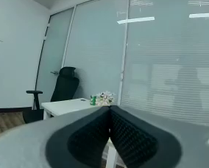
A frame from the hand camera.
The estimated depth of the table near (x=68, y=106) from the camera is 1.14m.
The depth of point (x=61, y=65) is 1.92m.
The distance between the camera and point (x=118, y=75) comes out to 1.38m.
The camera is separated from point (x=78, y=39) by 1.72m.
Measured in 3D, the distance from the table near (x=68, y=106) to point (x=39, y=47) is 1.94m.
Judging by eye, point (x=47, y=12) is 2.19m from the camera.
Depth comparison of point (x=171, y=1) and point (x=39, y=47): the farther is point (x=39, y=47).
Along the camera's viewing axis, point (x=138, y=31) is 1.21m out.
